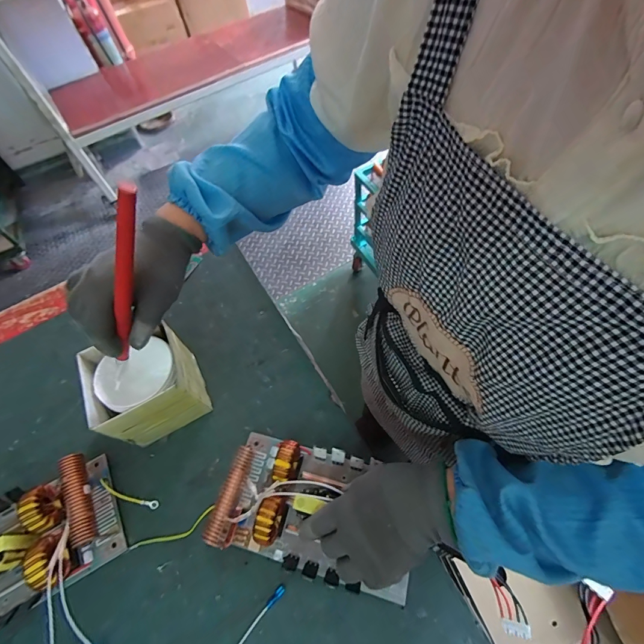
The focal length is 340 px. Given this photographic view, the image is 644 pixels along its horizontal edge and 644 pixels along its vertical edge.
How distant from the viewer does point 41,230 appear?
7.188 feet

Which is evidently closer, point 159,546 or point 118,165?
point 159,546

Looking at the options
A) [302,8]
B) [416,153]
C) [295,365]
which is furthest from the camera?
[302,8]

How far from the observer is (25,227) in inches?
86.25

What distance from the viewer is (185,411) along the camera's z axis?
448 mm

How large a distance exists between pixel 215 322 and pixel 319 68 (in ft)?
1.30

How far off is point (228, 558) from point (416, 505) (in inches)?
9.82

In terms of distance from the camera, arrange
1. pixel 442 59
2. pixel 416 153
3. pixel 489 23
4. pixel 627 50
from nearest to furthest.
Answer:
1. pixel 627 50
2. pixel 489 23
3. pixel 442 59
4. pixel 416 153

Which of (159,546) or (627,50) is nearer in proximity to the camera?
(627,50)

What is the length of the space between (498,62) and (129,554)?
571 mm

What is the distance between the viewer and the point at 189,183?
326mm

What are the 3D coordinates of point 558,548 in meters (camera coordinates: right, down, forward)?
(0.169, 0.162, 0.243)

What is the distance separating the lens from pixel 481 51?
0.17 metres

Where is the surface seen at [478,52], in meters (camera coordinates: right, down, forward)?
(0.079, -0.136, 0.170)

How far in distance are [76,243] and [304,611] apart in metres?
2.32

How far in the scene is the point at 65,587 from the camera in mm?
392

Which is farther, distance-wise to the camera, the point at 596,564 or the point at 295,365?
the point at 295,365

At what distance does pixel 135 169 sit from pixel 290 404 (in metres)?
2.59

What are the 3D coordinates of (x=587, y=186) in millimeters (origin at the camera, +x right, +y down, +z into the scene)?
(116, -60, 149)

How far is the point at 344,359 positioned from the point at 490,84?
3.818 ft

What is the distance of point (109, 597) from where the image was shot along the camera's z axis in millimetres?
388

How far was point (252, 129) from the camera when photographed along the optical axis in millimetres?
358

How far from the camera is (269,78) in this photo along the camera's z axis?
94.35 inches
